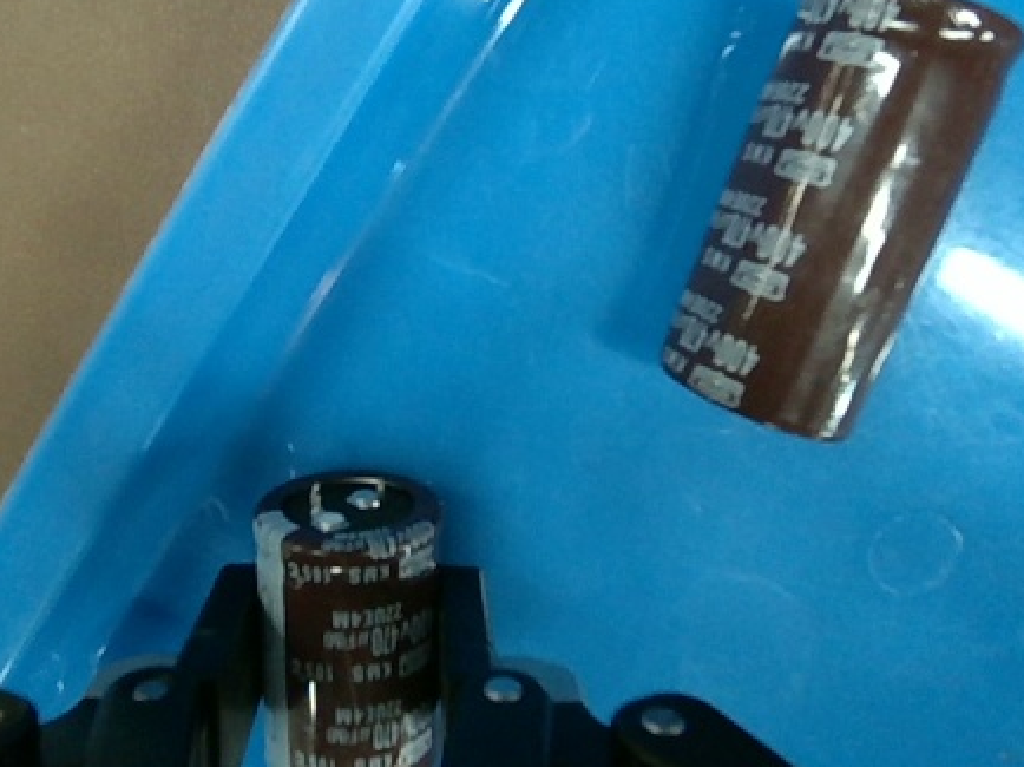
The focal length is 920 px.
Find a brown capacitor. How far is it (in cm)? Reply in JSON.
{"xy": [878, 100], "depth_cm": 11.9}
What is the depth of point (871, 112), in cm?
12.0
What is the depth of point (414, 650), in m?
0.140
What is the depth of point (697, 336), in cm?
13.3
